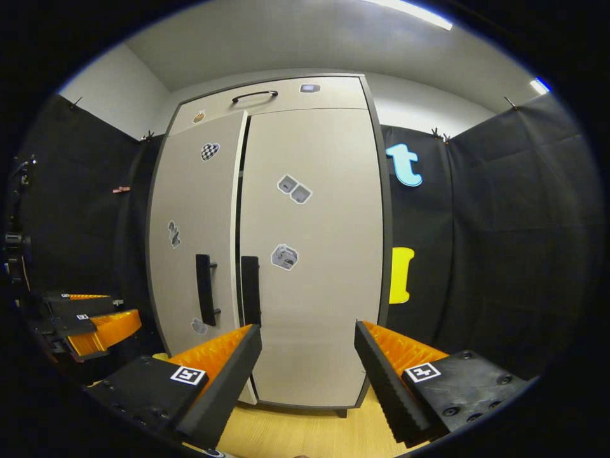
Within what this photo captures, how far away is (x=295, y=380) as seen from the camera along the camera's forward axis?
30.7 cm

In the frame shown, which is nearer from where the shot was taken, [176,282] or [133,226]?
[176,282]

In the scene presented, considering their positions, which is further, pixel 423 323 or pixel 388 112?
pixel 388 112

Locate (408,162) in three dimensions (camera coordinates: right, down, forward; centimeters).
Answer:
(43.5, -31.8, 74.1)

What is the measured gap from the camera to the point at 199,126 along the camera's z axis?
305 mm

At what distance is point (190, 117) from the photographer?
0.352 m

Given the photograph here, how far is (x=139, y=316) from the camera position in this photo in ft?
2.018

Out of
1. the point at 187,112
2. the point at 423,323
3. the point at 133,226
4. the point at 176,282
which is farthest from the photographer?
the point at 133,226

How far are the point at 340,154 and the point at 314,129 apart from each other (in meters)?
0.073

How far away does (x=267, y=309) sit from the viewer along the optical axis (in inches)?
12.44

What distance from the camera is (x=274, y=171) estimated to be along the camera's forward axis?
328mm

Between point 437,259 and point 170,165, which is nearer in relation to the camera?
point 170,165

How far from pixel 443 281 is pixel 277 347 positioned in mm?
689

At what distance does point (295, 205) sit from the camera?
12.70 inches

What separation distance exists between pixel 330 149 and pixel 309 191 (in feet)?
0.313

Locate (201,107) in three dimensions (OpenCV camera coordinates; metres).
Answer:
(-0.240, -0.326, 0.355)

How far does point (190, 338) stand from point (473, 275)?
2.887ft

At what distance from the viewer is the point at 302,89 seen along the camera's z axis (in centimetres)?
34.3

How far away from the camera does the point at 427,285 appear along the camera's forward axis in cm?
66.6

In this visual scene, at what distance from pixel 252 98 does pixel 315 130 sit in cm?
17.7

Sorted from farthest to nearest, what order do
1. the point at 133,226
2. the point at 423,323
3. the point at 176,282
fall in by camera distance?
1. the point at 133,226
2. the point at 423,323
3. the point at 176,282

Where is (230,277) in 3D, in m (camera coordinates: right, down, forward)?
(-0.099, 0.073, 0.251)

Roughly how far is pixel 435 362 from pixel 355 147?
350 millimetres
